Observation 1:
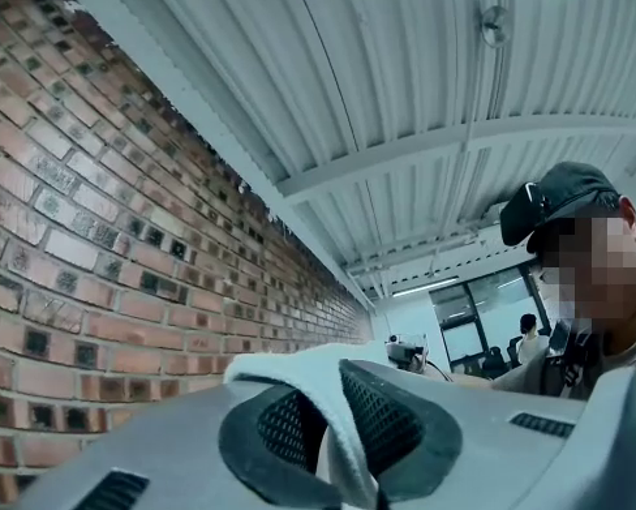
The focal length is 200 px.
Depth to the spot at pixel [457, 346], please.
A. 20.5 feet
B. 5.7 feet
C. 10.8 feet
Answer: C. 10.8 feet
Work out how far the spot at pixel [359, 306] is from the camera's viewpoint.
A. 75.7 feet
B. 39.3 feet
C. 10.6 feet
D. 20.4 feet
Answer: C. 10.6 feet
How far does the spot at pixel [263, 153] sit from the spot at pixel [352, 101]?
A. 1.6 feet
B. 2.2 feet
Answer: B. 2.2 feet
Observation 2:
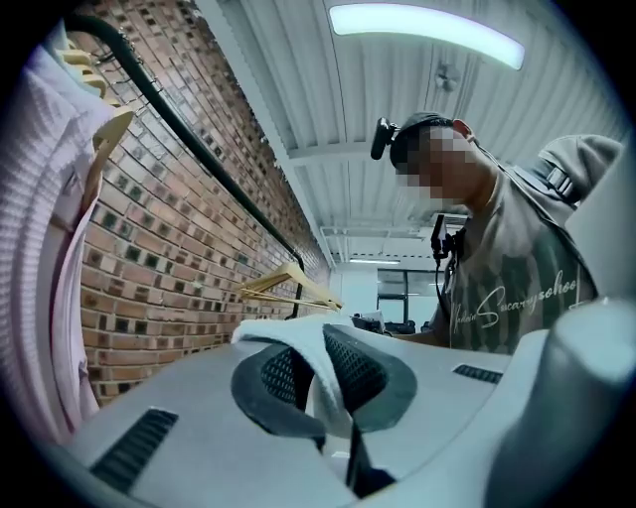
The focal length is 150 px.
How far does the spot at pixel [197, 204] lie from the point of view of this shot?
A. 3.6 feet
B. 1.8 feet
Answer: B. 1.8 feet
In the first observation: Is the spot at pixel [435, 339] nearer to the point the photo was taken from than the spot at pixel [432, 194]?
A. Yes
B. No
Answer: B. No
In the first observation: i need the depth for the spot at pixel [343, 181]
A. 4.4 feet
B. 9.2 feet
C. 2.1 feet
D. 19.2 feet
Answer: A. 4.4 feet
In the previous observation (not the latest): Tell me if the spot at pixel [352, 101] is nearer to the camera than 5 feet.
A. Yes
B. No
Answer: A. Yes
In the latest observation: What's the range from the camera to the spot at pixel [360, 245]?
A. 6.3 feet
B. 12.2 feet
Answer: B. 12.2 feet
